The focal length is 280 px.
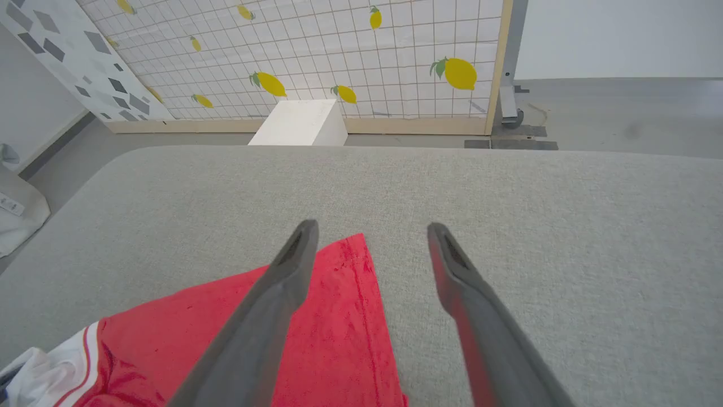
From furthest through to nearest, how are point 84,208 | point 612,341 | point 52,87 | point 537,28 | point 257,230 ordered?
point 52,87
point 537,28
point 84,208
point 257,230
point 612,341

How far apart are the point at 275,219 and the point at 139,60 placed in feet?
3.556

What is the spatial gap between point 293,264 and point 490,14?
2.419 ft

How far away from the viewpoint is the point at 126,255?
1.107 ft

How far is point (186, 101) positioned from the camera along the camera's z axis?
108.1cm

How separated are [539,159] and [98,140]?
203.9cm

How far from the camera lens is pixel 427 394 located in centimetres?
19.0

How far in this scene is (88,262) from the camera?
0.348 m

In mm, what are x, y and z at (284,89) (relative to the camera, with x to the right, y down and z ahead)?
(-250, -368, 915)

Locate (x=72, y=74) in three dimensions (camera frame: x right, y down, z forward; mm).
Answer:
(-1233, -536, 1118)

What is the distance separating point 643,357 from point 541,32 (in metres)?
0.867

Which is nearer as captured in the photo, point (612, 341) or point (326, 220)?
point (612, 341)

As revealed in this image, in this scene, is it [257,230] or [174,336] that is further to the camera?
[257,230]

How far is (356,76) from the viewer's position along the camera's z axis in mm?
808

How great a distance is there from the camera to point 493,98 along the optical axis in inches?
29.28

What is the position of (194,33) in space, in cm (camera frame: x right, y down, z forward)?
(-50.7, -50.9, 82.8)

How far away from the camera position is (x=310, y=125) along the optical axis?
831 millimetres

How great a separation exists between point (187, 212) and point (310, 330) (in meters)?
0.247

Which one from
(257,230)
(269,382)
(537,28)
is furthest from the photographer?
(537,28)

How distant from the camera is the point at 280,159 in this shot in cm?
41.0

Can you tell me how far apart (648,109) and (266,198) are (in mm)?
1052

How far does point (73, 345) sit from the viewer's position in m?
0.260

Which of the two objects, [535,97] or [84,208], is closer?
[84,208]
